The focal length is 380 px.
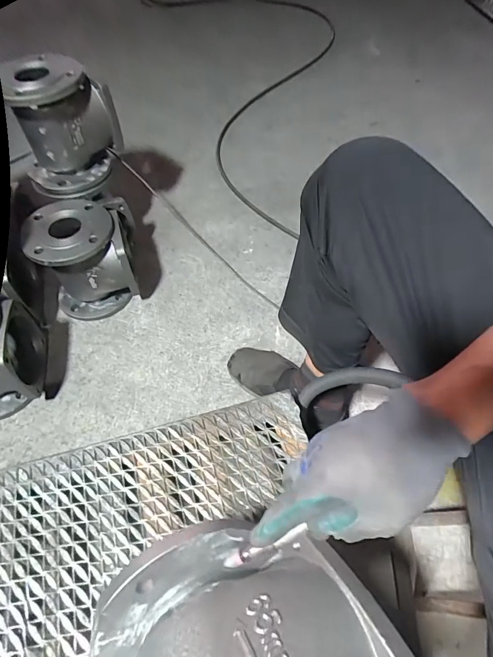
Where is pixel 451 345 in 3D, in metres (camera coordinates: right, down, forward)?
(0.215, 0.018, 0.400)

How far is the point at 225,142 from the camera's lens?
3.625 feet

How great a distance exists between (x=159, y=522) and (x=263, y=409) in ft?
0.644

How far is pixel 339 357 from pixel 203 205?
0.649 m

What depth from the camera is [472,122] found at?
1240 millimetres

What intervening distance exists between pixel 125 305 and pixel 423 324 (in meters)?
0.666

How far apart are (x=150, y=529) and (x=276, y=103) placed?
1165 millimetres

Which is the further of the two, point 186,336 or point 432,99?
point 432,99

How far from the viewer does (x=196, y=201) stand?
103.5cm

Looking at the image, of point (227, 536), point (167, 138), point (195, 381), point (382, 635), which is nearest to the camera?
point (382, 635)

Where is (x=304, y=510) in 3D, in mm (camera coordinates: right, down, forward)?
(44, 137, 286)

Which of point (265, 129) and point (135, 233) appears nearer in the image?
point (135, 233)

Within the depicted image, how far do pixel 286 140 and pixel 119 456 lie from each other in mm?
955

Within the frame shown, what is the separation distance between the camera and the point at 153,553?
1.008ft

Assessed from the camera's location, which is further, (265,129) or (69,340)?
(265,129)

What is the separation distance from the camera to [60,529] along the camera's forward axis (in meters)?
0.465

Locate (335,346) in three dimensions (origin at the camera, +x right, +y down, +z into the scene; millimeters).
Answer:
(129, 26, 551)

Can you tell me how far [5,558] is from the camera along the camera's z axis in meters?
0.447

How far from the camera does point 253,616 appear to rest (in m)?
0.286

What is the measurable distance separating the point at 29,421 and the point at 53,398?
5.8cm

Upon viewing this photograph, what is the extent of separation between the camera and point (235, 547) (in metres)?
0.341

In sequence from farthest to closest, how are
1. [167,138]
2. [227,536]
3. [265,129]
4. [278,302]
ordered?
[167,138] → [265,129] → [278,302] → [227,536]

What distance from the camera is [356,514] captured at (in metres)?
0.271
